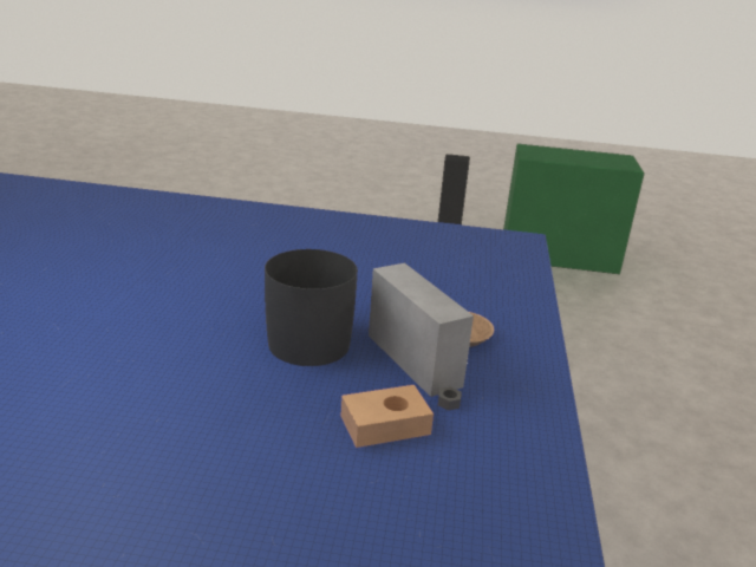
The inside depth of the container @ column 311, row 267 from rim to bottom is 10.7 cm.
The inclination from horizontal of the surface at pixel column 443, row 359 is 90 degrees.
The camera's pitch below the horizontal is 27 degrees.
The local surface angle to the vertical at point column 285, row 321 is 2 degrees.
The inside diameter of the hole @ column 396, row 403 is 2.8 cm.
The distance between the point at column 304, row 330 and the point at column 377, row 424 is 16.8 cm.
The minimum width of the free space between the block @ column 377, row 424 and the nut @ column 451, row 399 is 2.9 cm.
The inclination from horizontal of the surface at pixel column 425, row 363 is 90 degrees.
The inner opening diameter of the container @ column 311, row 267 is 11.3 cm.
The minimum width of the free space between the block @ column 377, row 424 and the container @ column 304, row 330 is 10.2 cm.
